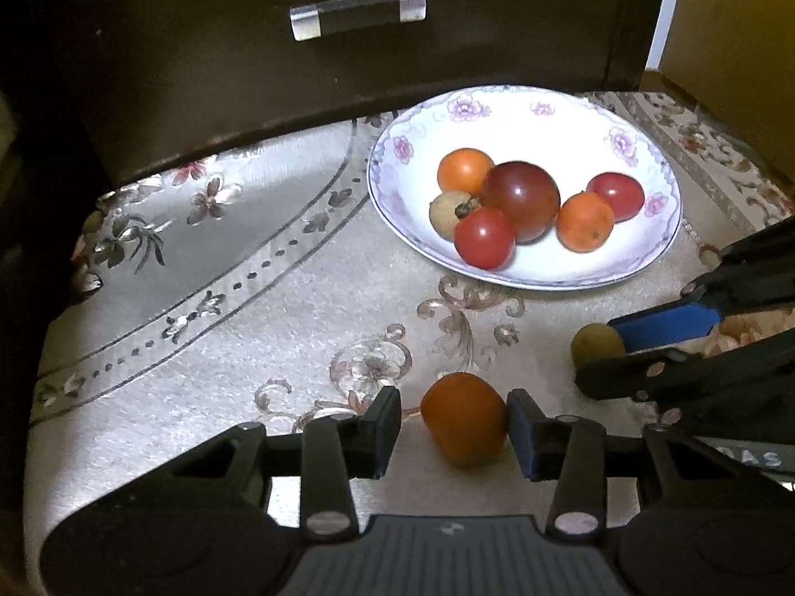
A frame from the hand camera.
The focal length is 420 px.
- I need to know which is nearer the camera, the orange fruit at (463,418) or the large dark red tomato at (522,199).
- The orange fruit
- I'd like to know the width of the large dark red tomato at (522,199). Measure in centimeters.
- 4.1 cm
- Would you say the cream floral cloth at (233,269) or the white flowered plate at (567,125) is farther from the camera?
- The white flowered plate
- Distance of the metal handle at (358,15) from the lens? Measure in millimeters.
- 218 mm
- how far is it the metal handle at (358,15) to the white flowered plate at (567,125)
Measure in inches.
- 6.3 in
